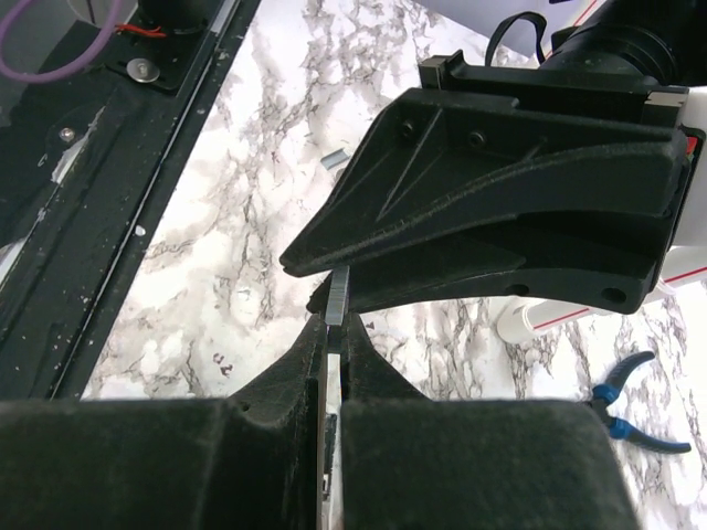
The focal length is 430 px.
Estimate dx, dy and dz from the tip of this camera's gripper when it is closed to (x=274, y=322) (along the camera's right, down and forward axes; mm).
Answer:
(-67, 29, 232)

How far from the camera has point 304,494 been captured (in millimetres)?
63

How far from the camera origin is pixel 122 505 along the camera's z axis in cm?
3.0

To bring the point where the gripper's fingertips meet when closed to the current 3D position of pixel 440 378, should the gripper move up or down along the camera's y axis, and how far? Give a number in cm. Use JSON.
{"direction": "down", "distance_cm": 8.6}

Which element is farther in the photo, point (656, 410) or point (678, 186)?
point (656, 410)

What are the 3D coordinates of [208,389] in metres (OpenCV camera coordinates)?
(-0.118, 0.096, 0.342)

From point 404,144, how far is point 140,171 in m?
0.313

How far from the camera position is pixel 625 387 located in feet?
1.610

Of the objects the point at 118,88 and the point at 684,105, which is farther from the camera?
the point at 118,88

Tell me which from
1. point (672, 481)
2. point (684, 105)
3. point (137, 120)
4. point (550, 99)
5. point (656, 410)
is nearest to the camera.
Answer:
point (684, 105)

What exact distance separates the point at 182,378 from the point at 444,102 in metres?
0.289

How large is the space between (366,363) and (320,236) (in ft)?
0.228

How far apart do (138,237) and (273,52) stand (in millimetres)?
281

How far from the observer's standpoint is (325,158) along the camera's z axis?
1.539 ft

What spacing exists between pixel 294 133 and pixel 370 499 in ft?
1.559

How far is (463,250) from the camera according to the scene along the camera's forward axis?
163mm

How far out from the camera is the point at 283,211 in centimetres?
42.8

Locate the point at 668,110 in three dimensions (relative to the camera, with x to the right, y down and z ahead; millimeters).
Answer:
(87, -44, 119)

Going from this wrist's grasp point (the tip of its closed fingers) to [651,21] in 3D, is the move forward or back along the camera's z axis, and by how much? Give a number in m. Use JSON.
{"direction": "forward", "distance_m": 0.022}

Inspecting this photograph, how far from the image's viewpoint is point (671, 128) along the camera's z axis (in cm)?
12.1

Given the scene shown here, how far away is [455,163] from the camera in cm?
15.5

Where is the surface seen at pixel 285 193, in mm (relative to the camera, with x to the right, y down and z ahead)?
(-72, -75, 437)

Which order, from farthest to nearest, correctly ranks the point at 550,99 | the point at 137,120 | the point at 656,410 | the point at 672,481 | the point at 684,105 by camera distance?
the point at 656,410, the point at 672,481, the point at 137,120, the point at 550,99, the point at 684,105

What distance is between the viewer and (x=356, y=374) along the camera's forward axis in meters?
0.091

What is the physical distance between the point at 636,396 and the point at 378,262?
1.548ft

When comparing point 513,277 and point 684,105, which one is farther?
point 513,277

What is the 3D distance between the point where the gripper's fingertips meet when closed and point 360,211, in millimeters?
42
